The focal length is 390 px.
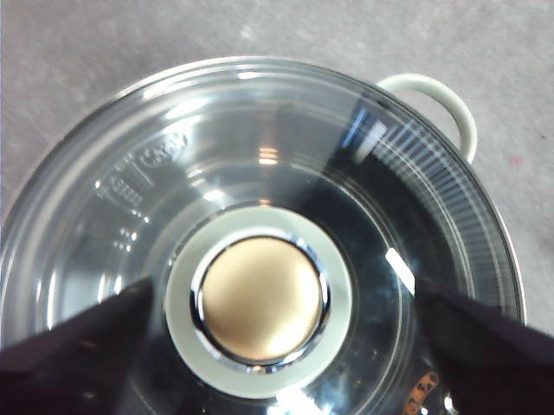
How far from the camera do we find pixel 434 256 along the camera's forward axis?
0.695 ft

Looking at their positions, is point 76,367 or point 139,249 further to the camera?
point 139,249

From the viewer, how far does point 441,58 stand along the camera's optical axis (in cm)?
37.5

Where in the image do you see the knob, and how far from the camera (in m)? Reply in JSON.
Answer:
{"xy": [260, 298], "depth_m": 0.132}

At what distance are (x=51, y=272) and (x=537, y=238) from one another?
0.364 m

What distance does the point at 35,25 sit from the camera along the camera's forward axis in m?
0.357

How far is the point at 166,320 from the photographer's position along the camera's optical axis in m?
0.149

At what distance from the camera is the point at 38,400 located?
0.079 metres

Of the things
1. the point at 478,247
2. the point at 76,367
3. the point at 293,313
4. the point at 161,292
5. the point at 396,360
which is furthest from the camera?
the point at 396,360

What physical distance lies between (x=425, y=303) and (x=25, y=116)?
1.176 feet

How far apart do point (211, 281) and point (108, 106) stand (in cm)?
11.5

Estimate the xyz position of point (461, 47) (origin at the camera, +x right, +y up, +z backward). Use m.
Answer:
(0.171, 0.154, -0.378)

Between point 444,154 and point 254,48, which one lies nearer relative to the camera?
point 444,154

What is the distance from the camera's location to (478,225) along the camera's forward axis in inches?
7.72

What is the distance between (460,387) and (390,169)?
0.439ft

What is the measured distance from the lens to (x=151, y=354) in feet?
0.571

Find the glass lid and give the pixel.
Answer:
(155,172)

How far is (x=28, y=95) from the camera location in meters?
0.343

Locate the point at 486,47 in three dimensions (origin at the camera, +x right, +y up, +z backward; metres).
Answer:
(0.194, 0.154, -0.379)
